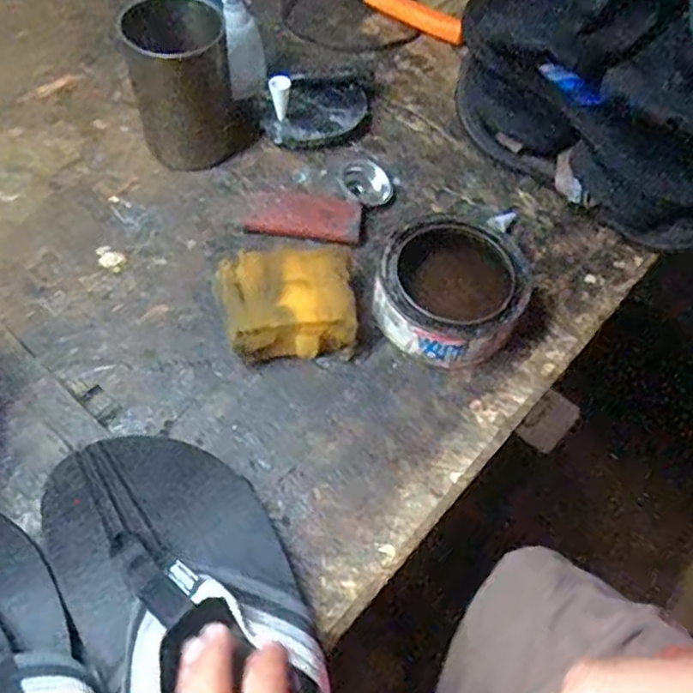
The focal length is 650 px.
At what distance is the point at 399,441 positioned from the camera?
1.424 feet

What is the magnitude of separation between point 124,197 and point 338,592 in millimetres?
348

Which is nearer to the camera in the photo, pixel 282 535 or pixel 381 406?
pixel 282 535

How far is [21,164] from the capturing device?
54.9cm

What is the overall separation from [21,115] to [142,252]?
0.651 ft

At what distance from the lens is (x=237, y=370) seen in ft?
1.49

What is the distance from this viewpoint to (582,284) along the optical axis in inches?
20.37

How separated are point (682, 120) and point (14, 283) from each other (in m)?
0.49

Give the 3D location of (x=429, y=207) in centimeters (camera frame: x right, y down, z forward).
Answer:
(6.9, -11.6, 54.7)

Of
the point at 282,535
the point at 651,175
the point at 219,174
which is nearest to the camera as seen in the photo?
the point at 282,535

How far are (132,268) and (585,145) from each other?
0.36 m

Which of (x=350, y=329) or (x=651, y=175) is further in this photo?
(x=651, y=175)

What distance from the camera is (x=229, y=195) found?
0.54 meters

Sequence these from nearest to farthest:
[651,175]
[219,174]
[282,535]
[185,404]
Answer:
[282,535] < [185,404] < [651,175] < [219,174]

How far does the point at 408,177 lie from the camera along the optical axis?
0.56 m

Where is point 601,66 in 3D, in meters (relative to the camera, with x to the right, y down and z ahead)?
(0.186, -0.204, 0.477)

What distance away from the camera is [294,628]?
32.7 centimetres

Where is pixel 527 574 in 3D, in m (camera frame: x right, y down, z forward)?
(0.135, 0.169, 0.486)

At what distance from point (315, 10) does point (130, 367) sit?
17.19 inches

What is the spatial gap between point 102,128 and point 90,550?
379 mm

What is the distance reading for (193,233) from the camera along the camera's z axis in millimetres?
515

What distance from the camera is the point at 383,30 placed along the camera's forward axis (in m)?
0.67

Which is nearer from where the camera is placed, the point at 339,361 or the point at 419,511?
the point at 419,511
